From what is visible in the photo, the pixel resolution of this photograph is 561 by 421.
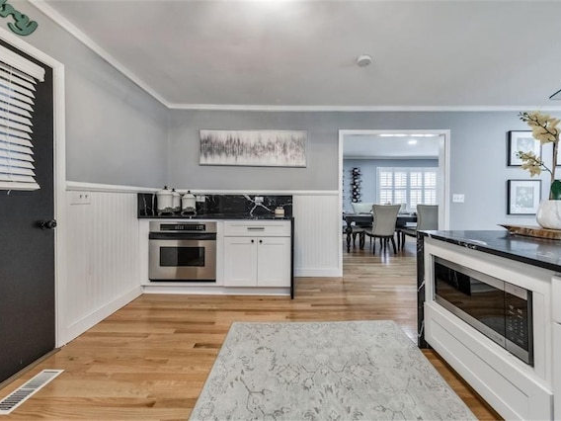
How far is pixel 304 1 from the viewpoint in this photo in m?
1.66

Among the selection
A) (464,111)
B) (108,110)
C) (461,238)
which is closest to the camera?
(461,238)

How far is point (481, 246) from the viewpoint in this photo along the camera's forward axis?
1222 millimetres

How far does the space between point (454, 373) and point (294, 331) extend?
41.9 inches

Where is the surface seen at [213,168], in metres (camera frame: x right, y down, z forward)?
(-0.90, -0.58, 3.67)

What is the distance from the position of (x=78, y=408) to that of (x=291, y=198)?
2738mm

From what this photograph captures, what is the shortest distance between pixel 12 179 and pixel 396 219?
209 inches

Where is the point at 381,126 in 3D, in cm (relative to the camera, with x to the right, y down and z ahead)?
(139, -114, 358)

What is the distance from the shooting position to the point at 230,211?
3.59 metres

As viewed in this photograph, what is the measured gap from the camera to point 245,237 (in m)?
2.91

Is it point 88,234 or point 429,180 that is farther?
point 429,180

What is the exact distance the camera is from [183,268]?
2945 mm

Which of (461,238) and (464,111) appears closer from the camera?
(461,238)

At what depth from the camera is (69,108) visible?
2.00 meters

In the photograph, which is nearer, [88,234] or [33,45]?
[33,45]

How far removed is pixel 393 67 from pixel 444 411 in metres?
2.63

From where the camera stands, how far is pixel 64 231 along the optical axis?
6.32ft

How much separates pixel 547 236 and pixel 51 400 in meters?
2.75

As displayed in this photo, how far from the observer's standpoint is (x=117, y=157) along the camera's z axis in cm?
255

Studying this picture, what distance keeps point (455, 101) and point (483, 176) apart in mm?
1099

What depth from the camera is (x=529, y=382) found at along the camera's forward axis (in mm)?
994

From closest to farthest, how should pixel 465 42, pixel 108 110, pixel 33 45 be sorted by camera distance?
pixel 33 45 < pixel 465 42 < pixel 108 110

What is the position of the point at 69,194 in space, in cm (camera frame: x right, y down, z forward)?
(-151, -12, 197)
